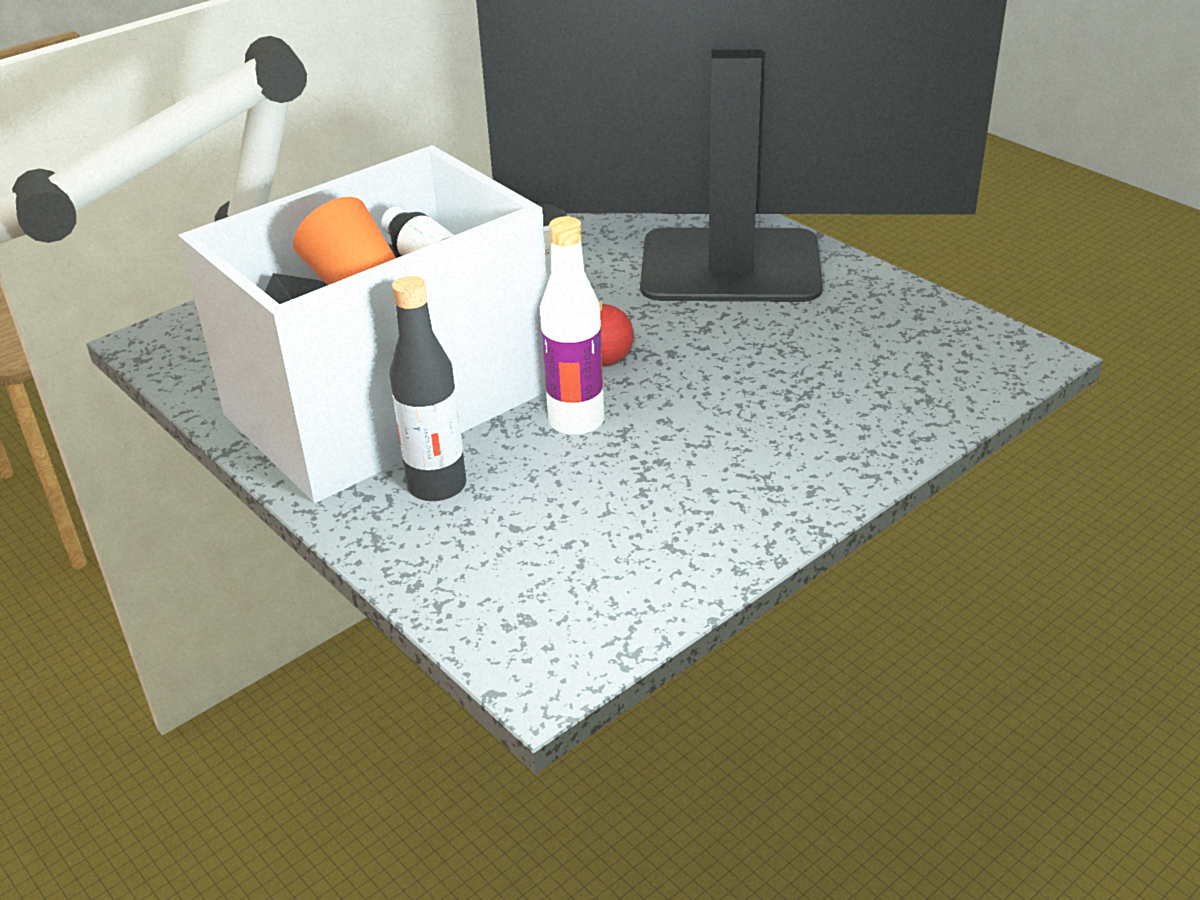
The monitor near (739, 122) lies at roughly 1.54 m from the camera.
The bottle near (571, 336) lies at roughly 1.35 m from the camera.
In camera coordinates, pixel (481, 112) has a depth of 2.14 m.
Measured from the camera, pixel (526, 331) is 1.42 m away.
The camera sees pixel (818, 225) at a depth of 3.61 m.
